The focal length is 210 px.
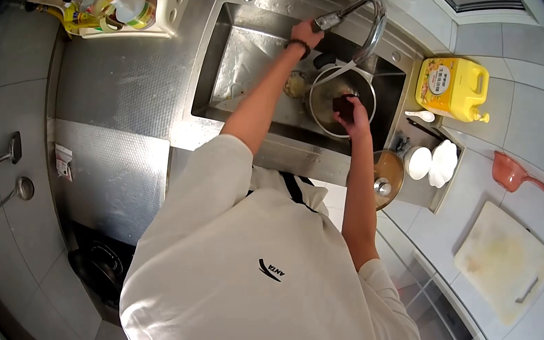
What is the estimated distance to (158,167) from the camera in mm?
600

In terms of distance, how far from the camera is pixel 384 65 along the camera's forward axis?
0.630 m

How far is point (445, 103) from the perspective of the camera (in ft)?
1.463

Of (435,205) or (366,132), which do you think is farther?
(435,205)

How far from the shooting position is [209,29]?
0.477 metres

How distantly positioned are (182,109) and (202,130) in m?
0.089

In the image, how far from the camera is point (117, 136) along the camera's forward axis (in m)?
0.541

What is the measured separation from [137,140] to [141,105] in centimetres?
11.1

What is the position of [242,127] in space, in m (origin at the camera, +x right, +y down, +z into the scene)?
(-0.050, -0.074, 0.358)

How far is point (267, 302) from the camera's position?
0.190 metres

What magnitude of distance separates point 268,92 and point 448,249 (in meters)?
0.932

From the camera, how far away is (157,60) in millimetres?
481

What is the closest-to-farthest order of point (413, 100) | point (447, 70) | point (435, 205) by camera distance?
point (447, 70) → point (413, 100) → point (435, 205)

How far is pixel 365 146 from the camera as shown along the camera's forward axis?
0.482 metres

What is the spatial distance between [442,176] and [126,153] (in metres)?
1.207

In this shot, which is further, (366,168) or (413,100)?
(413,100)

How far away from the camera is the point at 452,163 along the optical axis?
65.9 centimetres

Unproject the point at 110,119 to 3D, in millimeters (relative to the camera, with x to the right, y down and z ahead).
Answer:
(-517, -170, 517)

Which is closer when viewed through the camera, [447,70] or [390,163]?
[447,70]

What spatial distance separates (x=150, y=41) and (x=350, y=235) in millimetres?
738

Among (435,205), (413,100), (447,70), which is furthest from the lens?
(435,205)

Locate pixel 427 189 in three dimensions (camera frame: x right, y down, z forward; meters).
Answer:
(0.735, 0.084, 0.793)

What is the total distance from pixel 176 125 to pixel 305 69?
1.681 feet
